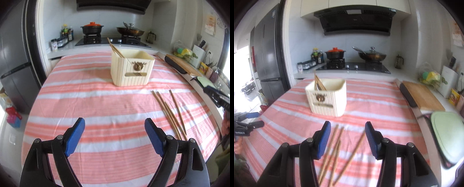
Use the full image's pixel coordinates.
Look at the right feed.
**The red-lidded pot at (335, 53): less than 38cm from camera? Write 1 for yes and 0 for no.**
0

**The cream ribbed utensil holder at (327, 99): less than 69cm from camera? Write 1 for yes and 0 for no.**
1

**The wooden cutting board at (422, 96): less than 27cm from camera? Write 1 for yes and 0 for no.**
0

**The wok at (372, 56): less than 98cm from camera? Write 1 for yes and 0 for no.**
1

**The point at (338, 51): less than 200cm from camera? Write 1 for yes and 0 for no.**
1

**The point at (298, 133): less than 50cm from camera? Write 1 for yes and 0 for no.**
1

